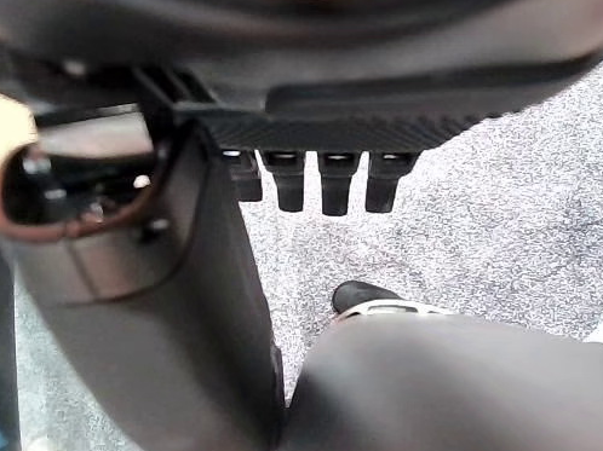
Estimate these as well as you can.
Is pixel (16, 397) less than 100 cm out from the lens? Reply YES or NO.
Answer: YES
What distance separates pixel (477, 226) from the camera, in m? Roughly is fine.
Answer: about 0.57 m
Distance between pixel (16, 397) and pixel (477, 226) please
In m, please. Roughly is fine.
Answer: about 0.81 m
